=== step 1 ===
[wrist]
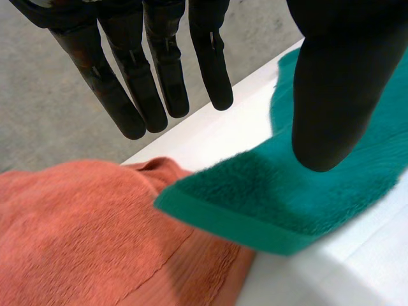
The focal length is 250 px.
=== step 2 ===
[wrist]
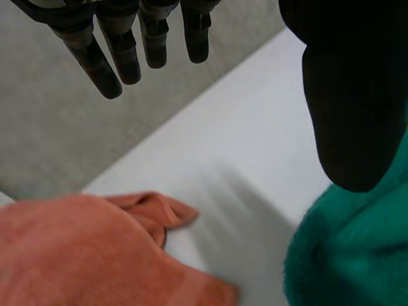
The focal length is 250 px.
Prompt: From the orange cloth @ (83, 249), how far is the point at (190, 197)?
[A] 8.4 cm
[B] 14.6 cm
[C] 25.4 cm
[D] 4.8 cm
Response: B

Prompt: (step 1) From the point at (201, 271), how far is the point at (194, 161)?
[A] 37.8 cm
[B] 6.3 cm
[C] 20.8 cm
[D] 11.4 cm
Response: C

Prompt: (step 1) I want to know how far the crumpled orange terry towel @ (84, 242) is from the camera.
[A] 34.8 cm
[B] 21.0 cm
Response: B

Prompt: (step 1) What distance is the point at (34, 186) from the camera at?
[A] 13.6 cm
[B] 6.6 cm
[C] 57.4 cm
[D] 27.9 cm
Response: D

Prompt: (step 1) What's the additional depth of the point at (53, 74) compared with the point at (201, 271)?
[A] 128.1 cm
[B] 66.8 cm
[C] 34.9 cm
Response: C

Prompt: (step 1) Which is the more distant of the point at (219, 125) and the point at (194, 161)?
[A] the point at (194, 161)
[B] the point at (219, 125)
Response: B

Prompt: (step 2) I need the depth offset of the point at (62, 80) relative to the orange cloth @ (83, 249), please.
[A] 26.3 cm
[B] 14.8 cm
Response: A

